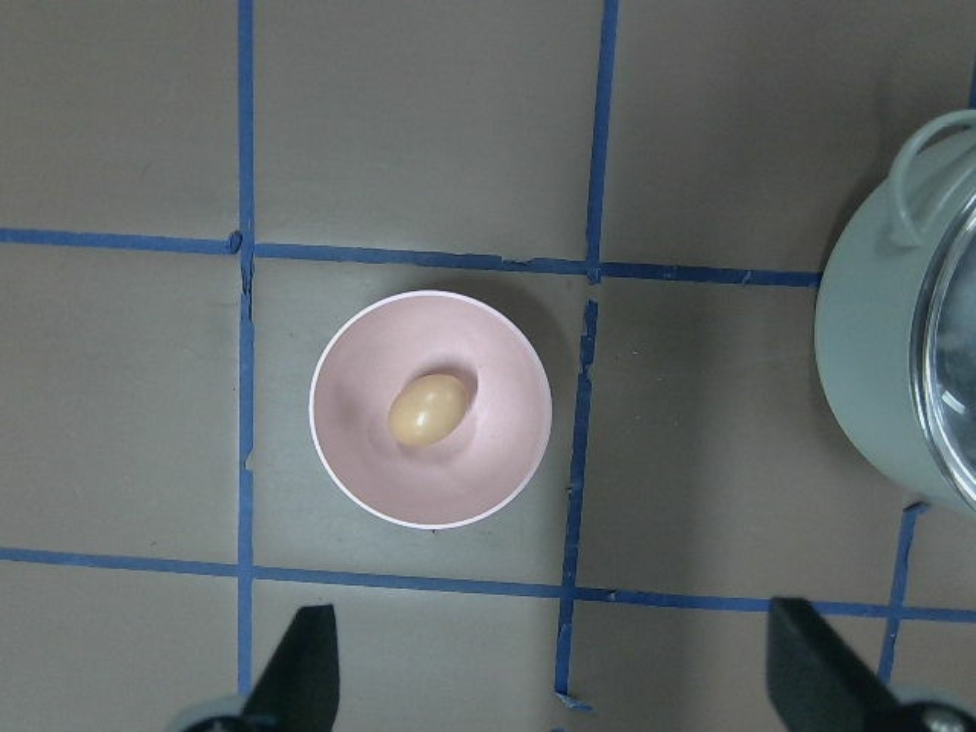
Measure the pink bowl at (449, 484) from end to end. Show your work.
Actual span ≈ 15.3 cm
Opposite edges: (310, 410), (551, 410)
Apparent span = 551 - 310 = 241 px
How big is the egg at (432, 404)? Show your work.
Actual span ≈ 5.8 cm
Opposite edges: (397, 440), (458, 379)
Apparent span = √((458 - 397)² + (440 - 379)²) = 86 px
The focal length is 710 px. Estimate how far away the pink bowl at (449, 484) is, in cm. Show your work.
Depth = focal length × actual span / apparent span = 710 × 15.3 / 241 = 45.1 cm
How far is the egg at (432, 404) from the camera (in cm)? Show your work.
Depth = focal length × actual span / apparent span = 710 × 5.8 / 86 = 47.9 cm
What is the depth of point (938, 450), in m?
0.368
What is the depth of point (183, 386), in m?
0.505
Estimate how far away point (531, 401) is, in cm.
47.2
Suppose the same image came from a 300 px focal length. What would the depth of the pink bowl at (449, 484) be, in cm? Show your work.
Depth = focal length × actual span / apparent span = 300 × 15.3 / 241 = 19.0 cm
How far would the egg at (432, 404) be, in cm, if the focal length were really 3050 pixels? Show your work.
Depth = focal length × actual span / apparent span = 3050 × 5.8 / 86 = 205.7 cm
